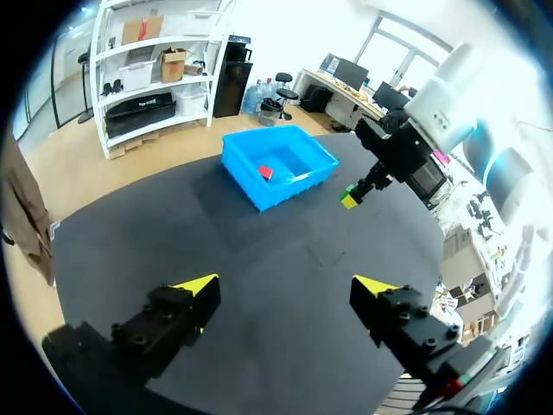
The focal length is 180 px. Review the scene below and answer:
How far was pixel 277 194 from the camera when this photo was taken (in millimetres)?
325

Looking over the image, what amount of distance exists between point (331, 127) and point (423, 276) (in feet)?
8.69

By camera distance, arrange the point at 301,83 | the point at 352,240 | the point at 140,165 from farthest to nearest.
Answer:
the point at 301,83 → the point at 140,165 → the point at 352,240

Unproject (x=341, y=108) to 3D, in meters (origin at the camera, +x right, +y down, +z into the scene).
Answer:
(0.948, -1.717, 2.581)

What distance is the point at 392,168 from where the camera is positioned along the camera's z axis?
22.6cm

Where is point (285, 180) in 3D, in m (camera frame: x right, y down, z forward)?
(0.002, -0.072, 0.415)

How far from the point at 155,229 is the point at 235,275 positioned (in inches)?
6.25

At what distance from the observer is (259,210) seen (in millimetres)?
343

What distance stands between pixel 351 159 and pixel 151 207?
622 millimetres

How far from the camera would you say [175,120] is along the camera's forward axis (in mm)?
1310

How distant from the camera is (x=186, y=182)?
0.33 m

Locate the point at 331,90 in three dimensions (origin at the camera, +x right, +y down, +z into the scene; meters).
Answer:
(0.778, -2.027, 2.486)

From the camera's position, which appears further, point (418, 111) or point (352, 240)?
point (352, 240)

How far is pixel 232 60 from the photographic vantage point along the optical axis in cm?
131.8

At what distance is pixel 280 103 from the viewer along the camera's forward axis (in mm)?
2055

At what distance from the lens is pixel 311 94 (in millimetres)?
2424

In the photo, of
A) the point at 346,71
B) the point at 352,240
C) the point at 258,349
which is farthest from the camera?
the point at 346,71

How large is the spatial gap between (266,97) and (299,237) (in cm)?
214.6

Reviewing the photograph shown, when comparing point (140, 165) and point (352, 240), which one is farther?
point (140, 165)

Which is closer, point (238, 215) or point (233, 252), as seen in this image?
point (233, 252)

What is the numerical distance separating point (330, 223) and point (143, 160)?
5.008 feet

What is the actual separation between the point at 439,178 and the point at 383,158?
1476 millimetres

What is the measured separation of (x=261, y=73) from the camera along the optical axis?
1.78 metres
